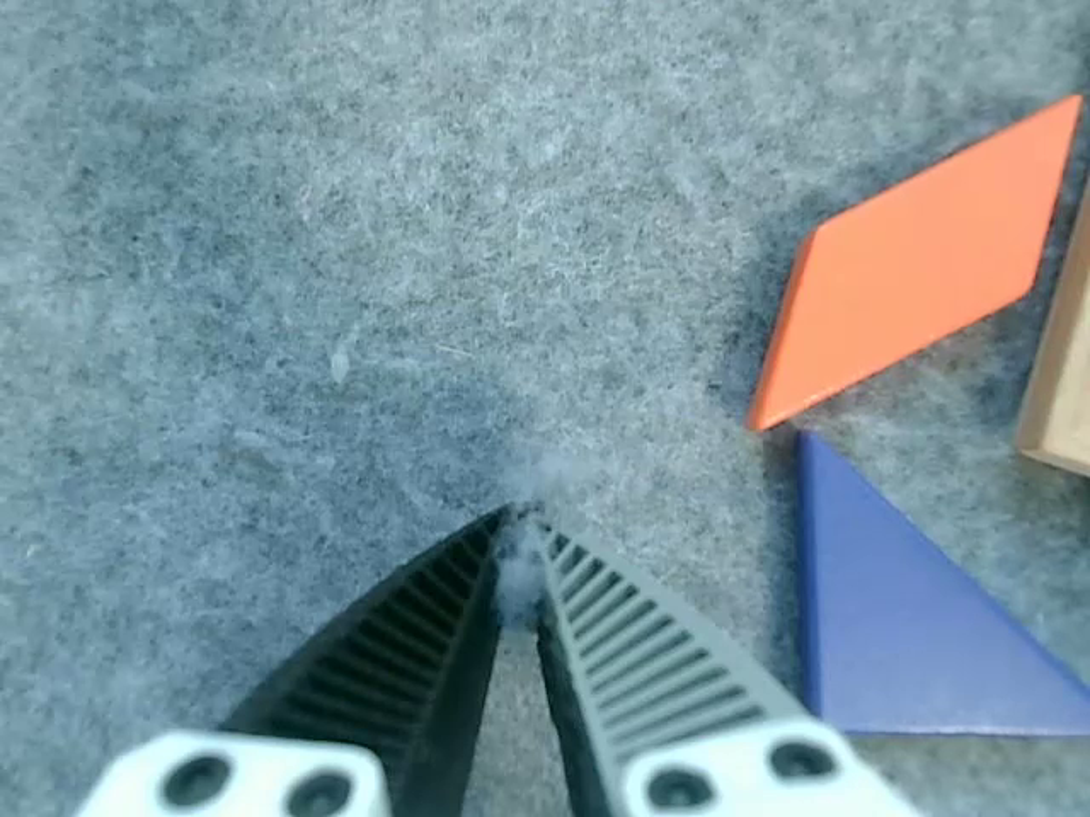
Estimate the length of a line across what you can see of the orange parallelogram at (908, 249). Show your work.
Real size ≈ 2.4 cm
Edges: (880, 195), (951, 331)
Size in the image = √((951 − 880)² + (331 − 195)²) = 153 px
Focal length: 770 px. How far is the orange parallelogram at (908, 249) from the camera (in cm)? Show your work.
Distance = focal length × real size ÷ size in the image = 770 × 2.4 ÷ 153 = 12.1 cm
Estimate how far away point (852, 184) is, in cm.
13.2
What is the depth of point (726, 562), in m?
0.13
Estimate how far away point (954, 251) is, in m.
0.12
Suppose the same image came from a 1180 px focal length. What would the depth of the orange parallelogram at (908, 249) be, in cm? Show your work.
Distance = focal length × real size ÷ size in the image = 1180 × 2.4 ÷ 153 = 18.5 cm
